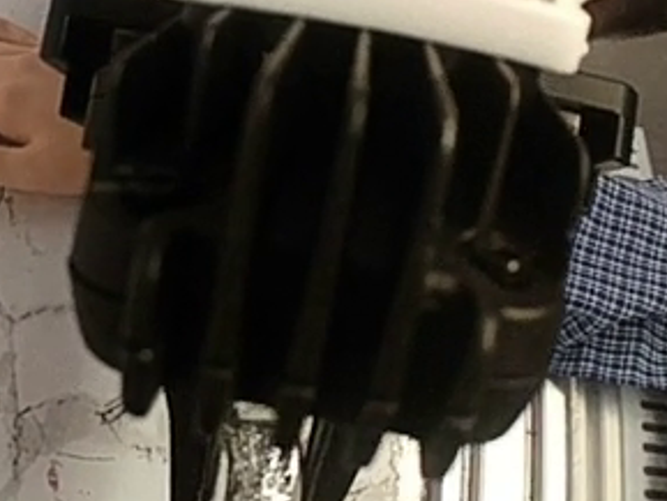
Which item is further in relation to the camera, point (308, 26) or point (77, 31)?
point (77, 31)

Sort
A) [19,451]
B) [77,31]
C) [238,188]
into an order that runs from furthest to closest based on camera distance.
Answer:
1. [19,451]
2. [77,31]
3. [238,188]

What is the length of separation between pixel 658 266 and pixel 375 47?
305 mm

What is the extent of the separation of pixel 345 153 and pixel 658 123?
0.444 metres

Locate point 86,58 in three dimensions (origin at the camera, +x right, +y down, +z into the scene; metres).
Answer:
(-0.040, -0.032, 0.121)

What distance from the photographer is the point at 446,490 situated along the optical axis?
30.9 centimetres

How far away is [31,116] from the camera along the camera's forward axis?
1.053ft

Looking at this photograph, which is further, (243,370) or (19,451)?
(19,451)

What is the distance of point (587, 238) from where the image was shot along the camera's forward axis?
0.332 m

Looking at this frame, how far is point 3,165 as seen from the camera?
0.315m

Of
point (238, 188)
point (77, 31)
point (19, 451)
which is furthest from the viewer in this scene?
point (19, 451)

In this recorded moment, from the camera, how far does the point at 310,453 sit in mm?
137

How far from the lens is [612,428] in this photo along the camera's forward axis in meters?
0.338

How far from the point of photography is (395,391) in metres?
0.050

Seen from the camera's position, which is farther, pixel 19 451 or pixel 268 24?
pixel 19 451

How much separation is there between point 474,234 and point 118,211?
25 millimetres

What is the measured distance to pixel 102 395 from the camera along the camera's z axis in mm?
297

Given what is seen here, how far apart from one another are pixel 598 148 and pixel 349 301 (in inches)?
3.53

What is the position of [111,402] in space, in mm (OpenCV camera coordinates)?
(-87, 61, 297)

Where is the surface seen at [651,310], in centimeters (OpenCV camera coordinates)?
(13.8, 2.5, 31.8)

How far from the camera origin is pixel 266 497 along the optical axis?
0.136 m

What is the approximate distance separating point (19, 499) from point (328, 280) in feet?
0.871
